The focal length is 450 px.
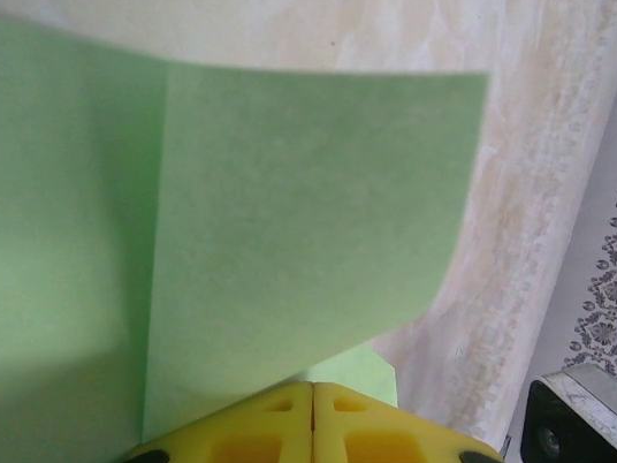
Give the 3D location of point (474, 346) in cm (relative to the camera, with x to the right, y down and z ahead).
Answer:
(9.3, 6.4, 25.0)

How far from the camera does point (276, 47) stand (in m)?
0.067

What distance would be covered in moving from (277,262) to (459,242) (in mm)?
119

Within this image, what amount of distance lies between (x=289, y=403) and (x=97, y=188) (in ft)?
0.166

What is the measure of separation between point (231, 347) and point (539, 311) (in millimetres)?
507

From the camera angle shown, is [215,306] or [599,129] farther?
[599,129]

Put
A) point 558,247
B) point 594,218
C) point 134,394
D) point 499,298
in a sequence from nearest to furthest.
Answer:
point 134,394 → point 499,298 → point 558,247 → point 594,218

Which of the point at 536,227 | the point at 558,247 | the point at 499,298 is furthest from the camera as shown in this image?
the point at 558,247

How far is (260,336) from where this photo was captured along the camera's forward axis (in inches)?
2.89

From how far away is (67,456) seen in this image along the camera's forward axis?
56 mm

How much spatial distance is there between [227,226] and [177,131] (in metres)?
0.014

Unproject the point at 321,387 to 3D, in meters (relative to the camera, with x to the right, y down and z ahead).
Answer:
(0.003, 0.030, 0.086)

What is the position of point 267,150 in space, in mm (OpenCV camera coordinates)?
(-5, -11, 60)

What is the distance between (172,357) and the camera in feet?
0.215

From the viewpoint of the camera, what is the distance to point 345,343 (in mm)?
86

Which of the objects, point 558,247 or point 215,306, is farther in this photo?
point 558,247

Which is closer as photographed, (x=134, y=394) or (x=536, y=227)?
(x=134, y=394)

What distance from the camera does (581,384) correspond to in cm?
14.3

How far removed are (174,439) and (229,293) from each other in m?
0.024

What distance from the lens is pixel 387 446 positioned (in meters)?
0.071

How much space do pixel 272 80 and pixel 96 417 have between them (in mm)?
49

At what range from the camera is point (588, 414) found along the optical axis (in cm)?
13.5

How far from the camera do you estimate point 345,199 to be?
69mm
